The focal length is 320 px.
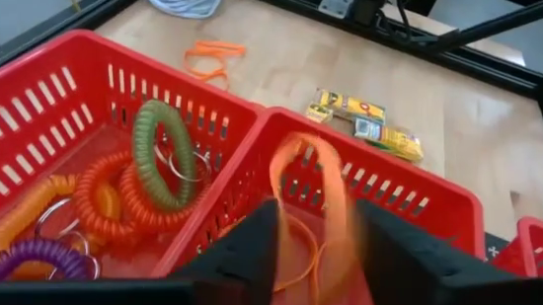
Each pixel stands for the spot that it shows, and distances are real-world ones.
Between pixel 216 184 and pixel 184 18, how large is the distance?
0.478 meters

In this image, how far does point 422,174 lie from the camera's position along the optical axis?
14.9 centimetres

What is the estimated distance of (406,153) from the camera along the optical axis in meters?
0.408

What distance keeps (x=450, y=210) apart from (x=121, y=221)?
0.519 feet

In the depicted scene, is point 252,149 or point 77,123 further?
point 77,123

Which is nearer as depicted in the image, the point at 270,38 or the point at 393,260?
the point at 393,260

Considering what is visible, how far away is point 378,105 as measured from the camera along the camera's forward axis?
476 mm

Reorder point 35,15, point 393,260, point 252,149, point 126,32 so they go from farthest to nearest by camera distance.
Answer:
point 35,15 > point 126,32 > point 252,149 > point 393,260

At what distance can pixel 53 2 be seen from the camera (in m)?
1.922

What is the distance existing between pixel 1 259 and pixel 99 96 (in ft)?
0.310

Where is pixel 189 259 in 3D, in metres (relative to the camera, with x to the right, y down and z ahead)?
(-0.030, 0.039, 0.118)

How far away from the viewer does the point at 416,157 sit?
16.08 inches

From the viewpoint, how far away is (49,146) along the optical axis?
177mm

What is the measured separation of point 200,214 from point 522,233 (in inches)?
5.68

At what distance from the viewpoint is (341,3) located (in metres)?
0.595

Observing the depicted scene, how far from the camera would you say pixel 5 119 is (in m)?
0.154

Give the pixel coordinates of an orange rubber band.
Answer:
(309,204)

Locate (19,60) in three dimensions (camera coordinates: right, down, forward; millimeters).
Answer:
(-116, -42, 152)
